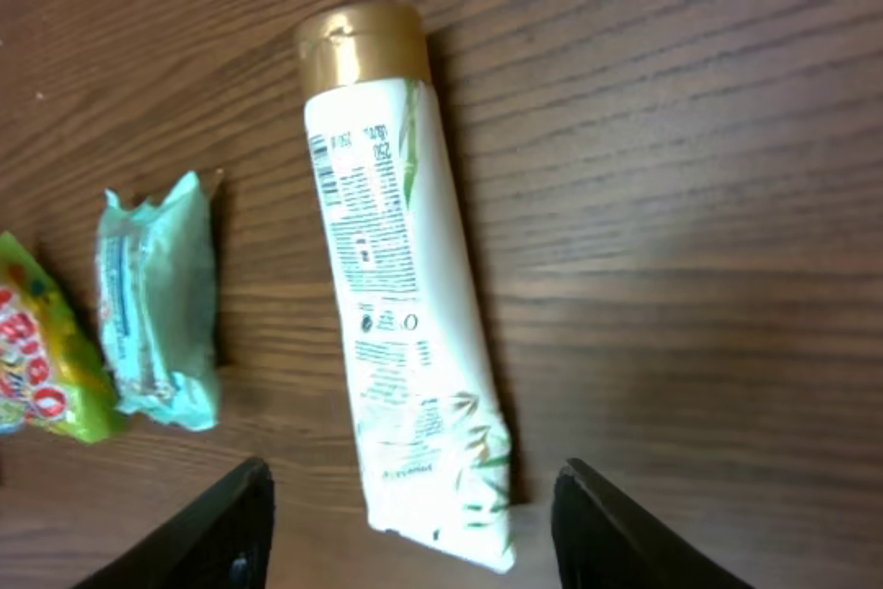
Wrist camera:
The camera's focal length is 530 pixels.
Mirror this picture across its horizontal midline: is the mint-green packet seen at 156,259 now right or left of centre?
left
After a horizontal flip of the picture, which one should I tell a viewer is the rightmost, the mint-green packet seen at 156,259 or the white tube?
the mint-green packet
